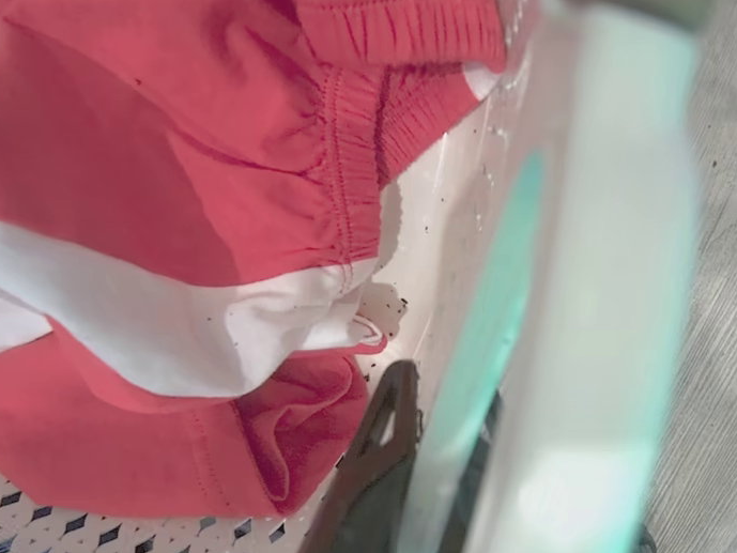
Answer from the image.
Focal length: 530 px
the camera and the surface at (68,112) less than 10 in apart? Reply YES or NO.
YES.
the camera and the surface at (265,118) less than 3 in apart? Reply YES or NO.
NO.
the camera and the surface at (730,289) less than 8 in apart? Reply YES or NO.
NO.
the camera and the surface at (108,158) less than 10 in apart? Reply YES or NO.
YES.
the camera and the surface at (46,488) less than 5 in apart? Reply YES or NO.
NO.
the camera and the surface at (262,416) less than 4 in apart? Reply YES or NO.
NO.
